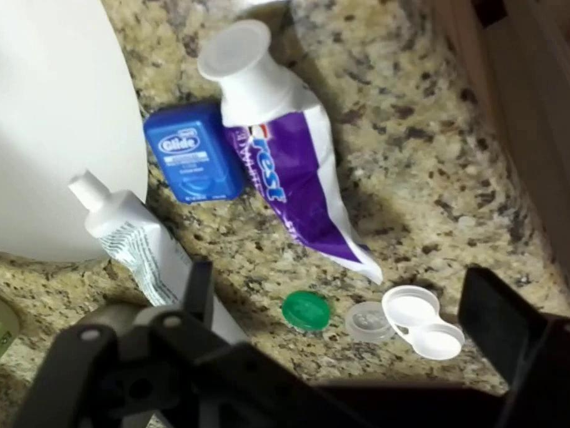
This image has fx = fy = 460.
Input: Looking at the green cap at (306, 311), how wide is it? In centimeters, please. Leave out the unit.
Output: 3
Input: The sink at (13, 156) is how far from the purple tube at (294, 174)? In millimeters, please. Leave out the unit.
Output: 217
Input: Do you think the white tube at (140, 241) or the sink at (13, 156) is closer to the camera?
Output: white tube
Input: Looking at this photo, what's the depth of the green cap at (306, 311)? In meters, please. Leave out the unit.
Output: 0.31
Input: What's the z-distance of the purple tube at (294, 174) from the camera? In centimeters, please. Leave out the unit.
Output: 21
